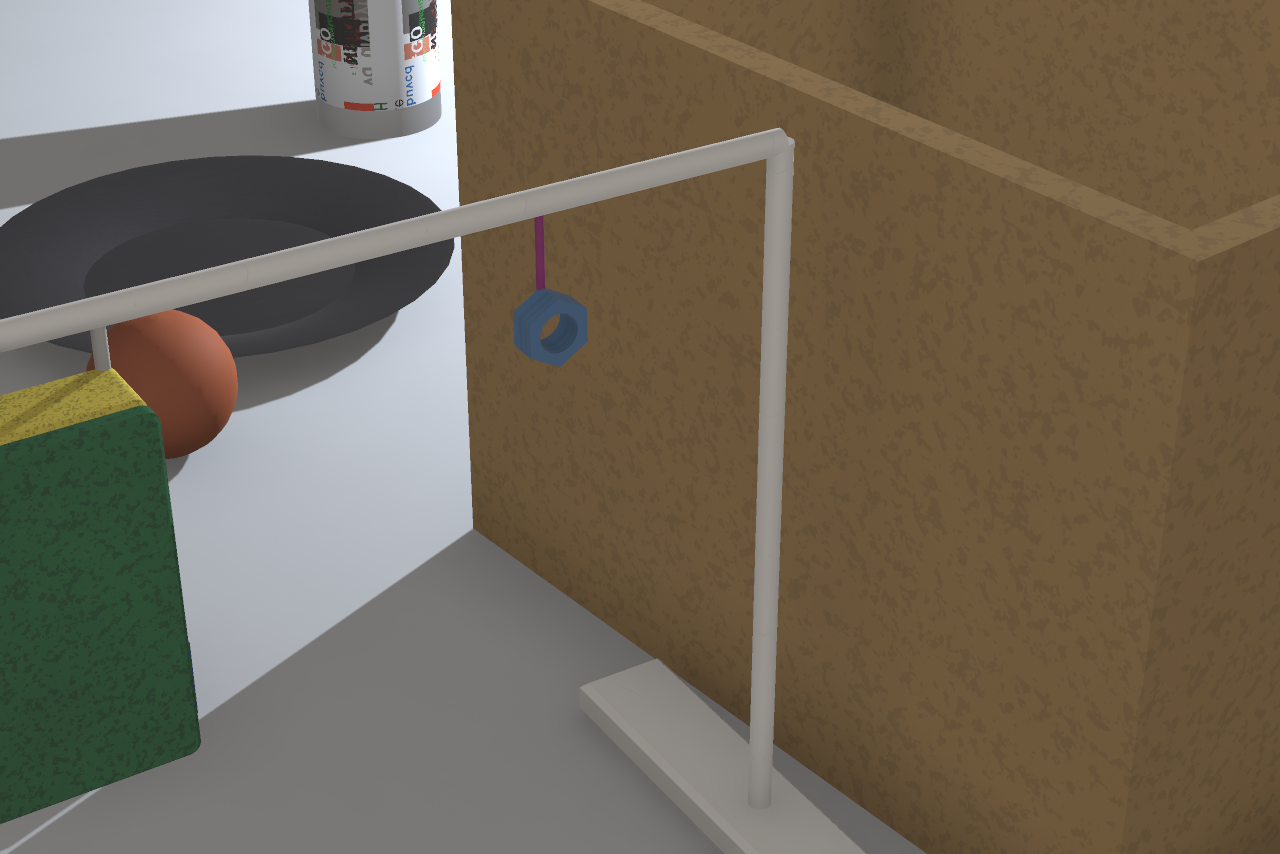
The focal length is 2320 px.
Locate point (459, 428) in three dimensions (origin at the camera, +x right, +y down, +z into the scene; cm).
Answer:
(-7.1, 0.1, 90.7)

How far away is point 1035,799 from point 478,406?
263 millimetres

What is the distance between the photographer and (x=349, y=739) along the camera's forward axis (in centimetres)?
73.5

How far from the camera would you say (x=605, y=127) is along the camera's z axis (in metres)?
0.699

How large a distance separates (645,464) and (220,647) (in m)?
0.160

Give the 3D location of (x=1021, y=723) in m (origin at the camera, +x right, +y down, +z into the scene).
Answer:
(0.104, 0.081, 0.634)

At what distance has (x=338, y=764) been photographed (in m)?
0.724

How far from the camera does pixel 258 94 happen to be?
3.968 ft

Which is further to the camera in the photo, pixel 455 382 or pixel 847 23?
pixel 455 382

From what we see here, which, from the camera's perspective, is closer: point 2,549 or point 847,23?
point 2,549

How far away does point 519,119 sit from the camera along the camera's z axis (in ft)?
2.409

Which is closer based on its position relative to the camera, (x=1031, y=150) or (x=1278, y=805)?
(x=1278, y=805)

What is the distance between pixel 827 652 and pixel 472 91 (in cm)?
21.5

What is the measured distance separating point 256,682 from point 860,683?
0.674ft

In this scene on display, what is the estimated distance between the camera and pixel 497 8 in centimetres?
72.4

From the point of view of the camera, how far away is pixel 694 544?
0.732 metres

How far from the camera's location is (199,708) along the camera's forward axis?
749 millimetres
